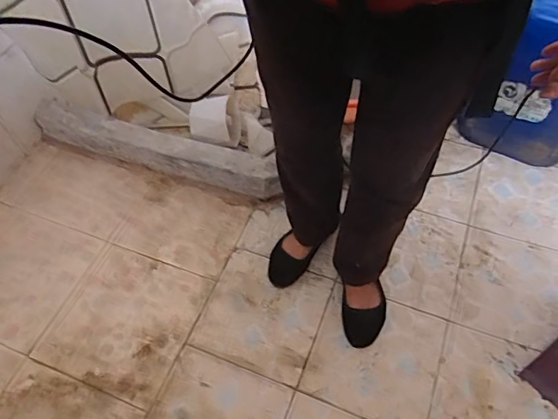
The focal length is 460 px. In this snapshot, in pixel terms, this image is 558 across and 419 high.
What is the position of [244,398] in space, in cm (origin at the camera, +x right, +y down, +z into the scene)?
(-6.7, 37.0, 90.5)

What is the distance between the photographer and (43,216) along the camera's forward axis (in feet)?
3.84

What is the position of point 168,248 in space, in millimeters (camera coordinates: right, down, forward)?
(-263, 92, 1104)

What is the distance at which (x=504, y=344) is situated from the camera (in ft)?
3.07

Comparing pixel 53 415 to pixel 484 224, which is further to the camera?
pixel 484 224

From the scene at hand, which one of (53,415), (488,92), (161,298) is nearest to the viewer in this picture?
(488,92)

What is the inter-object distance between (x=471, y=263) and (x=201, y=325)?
2.014 feet

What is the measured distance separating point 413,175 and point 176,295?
601mm

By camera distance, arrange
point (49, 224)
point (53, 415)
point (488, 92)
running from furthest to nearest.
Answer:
point (49, 224)
point (53, 415)
point (488, 92)

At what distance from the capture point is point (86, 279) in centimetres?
106.5

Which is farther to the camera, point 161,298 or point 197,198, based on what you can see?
point 197,198

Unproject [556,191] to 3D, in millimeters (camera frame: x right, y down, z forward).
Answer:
(677, -44, 1125)

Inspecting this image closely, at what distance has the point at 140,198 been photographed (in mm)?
1178

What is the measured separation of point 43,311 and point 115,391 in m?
0.26

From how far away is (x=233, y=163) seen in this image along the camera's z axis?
3.704ft

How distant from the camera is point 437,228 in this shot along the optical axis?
108.8 cm

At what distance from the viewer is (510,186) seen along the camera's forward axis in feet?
3.77

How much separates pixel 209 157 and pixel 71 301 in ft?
1.51

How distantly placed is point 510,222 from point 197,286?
2.440 feet

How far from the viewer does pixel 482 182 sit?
3.787ft

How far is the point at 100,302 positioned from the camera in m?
1.03

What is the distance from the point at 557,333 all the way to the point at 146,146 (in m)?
1.02

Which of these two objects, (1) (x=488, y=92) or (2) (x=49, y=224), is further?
(2) (x=49, y=224)
